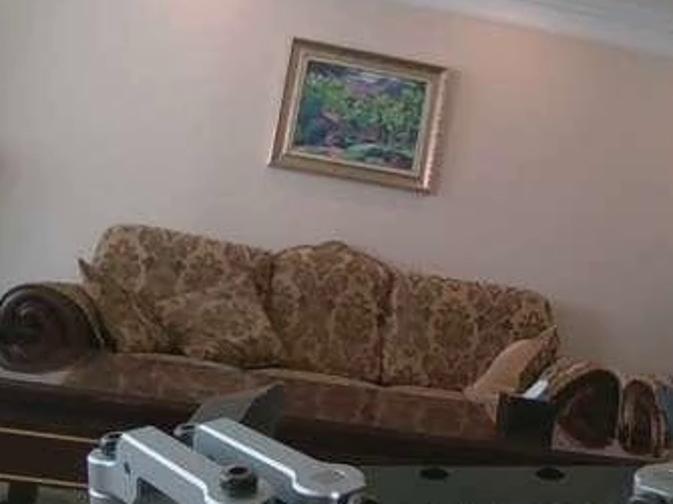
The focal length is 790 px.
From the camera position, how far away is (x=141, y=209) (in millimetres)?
3812

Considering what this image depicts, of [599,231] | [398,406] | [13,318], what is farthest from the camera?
[599,231]

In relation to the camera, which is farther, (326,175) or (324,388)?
(326,175)

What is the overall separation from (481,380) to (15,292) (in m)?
1.824

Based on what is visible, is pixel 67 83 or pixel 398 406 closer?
pixel 398 406

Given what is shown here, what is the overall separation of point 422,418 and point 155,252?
1.896 metres

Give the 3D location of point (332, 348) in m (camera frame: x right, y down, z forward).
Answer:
(-0.009, 0.417, 3.463)

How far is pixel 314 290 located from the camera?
11.563 feet

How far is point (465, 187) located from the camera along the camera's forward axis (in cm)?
388.0

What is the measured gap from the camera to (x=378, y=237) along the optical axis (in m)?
3.852

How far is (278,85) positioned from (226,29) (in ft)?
1.222

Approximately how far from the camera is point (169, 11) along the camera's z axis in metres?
3.868

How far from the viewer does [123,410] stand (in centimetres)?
167.7

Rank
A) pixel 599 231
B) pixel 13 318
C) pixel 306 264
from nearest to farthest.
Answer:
pixel 13 318 → pixel 306 264 → pixel 599 231

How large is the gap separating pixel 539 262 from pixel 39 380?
2714 mm

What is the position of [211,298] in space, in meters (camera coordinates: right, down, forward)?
(-0.504, 0.189, 3.353)

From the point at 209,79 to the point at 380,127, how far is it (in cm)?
85.3

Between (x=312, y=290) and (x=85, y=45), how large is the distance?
1.609 meters

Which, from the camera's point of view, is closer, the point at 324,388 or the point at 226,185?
the point at 324,388

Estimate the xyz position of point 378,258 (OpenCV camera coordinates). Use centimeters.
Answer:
(21.3, 2.8, 384.8)

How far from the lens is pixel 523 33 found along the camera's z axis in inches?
154.96

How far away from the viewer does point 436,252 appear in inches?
151.85

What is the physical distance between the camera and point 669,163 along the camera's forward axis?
3.930 m
